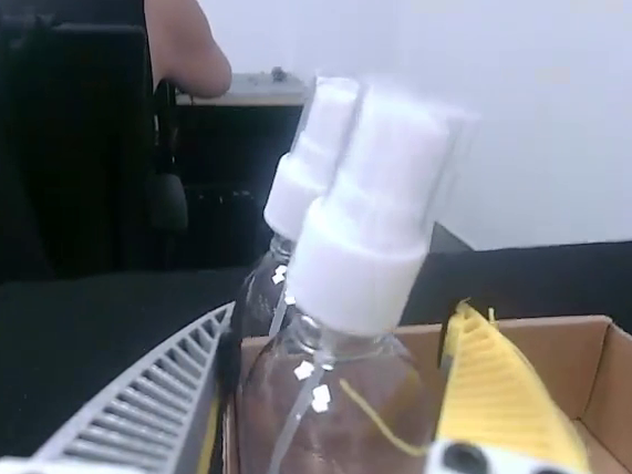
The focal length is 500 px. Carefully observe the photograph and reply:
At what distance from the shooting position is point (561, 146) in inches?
37.15

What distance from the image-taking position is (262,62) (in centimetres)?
161.1

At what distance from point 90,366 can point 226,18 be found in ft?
4.998

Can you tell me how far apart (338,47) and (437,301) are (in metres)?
1.341

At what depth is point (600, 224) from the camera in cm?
87.1

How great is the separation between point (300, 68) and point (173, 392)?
1.599 m

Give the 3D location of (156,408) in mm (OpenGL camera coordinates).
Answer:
(-28, -30, -89)

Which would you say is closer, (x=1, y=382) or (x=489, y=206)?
(x=1, y=382)

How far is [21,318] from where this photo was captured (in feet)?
1.024

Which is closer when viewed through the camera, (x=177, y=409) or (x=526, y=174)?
(x=177, y=409)

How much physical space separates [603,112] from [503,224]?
33.0 centimetres

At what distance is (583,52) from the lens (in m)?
0.883

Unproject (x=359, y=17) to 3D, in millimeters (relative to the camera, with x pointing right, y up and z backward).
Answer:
(132, 676, -1538)

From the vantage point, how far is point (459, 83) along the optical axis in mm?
1235

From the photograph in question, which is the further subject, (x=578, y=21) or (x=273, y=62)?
(x=273, y=62)

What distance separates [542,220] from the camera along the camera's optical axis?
3.290 feet

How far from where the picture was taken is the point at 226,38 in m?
1.600
